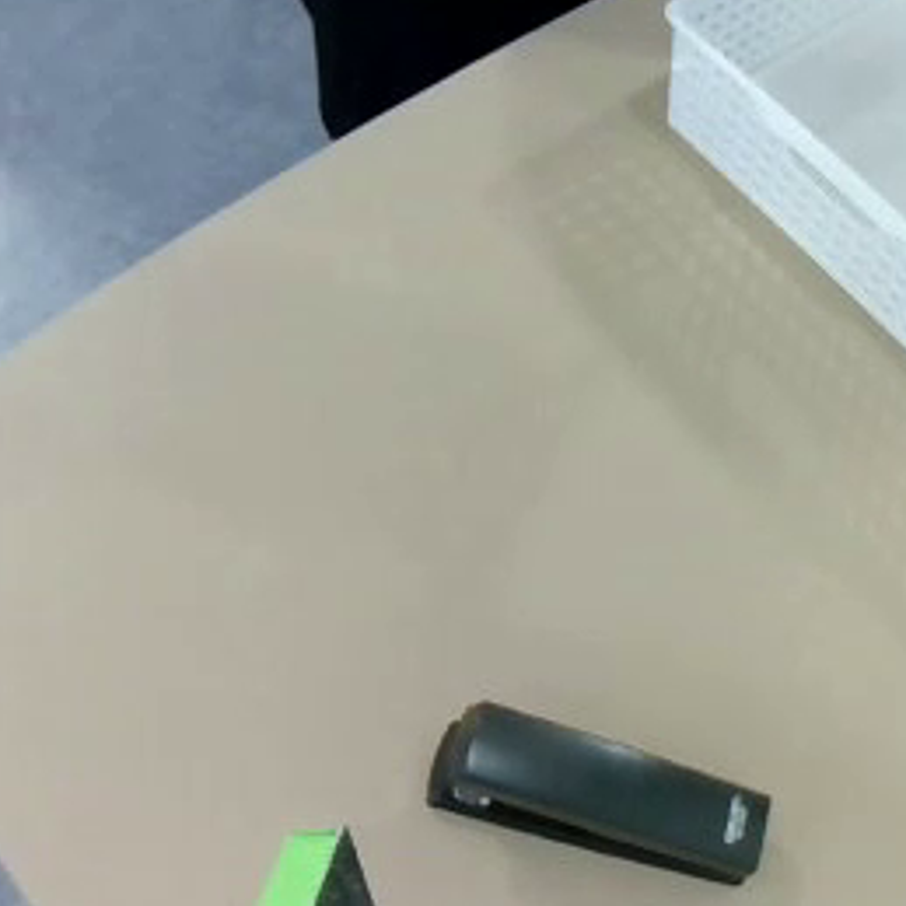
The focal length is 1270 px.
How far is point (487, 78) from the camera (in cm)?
59.5
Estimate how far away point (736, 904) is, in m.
0.45
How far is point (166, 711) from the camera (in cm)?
45.1
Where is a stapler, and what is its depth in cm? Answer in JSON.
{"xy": [599, 799], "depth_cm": 41.2}
